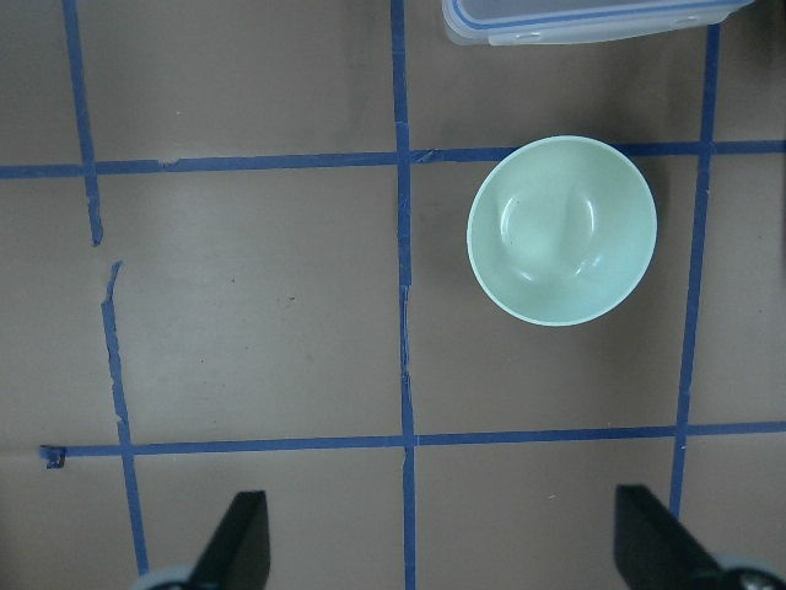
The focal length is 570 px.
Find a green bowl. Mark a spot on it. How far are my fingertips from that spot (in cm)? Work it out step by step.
Where the fingertips would meet: pixel (437, 500), depth ≈ 16.0 cm
Green bowl: pixel (563, 224), depth ≈ 45.2 cm
Forward = object depth − fingertip depth = 45.2 − 16.0 = 29.2 cm
Right of the fingertips ≈ 12.1 cm
Down from the fingertips ≈ -11.4 cm
Total distance = √(forward² + right² + down²) = √(29.2² + 12.1² + (-11.4)²) = 33.6 cm
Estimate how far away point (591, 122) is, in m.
0.441
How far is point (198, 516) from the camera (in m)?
0.511
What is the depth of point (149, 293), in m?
0.465
